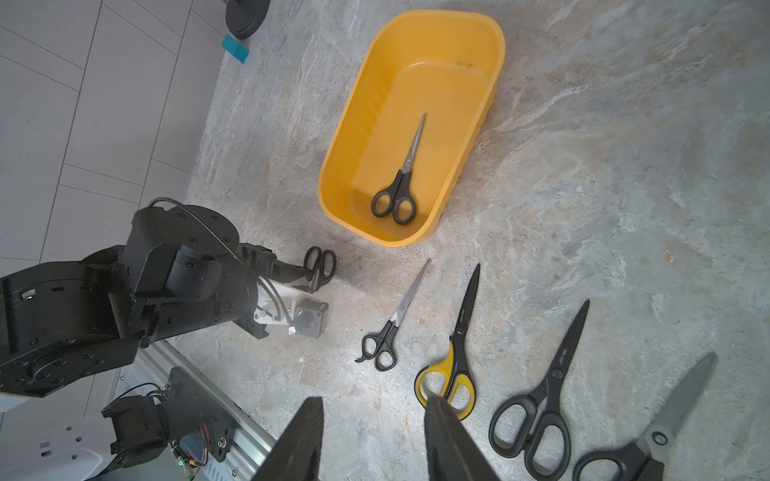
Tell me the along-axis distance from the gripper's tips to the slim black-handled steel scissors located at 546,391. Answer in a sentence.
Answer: The fingertips would draw level with the slim black-handled steel scissors located at 546,391 after a forward move of 0.129 m.
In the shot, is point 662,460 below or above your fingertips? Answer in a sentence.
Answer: In the shot, point 662,460 is below the fingertips.
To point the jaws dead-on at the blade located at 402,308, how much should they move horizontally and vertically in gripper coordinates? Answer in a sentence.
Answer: The sideways and vertical offset from the gripper's axis to the blade located at 402,308 is 0.037 m right and 0.133 m down.
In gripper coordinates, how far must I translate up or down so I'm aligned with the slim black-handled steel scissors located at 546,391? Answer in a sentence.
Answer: The TCP, moving up or down in the gripper's own frame to center on the slim black-handled steel scissors located at 546,391, needs to go 0.155 m down.
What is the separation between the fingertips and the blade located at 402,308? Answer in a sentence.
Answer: The Euclidean distance from the gripper fingertips to the blade located at 402,308 is 0.269 m.
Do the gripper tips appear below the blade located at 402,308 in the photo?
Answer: Yes.
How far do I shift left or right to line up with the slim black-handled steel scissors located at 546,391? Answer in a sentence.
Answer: The lateral shift required before the jaws line up with the slim black-handled steel scissors located at 546,391 is 0.178 m right.
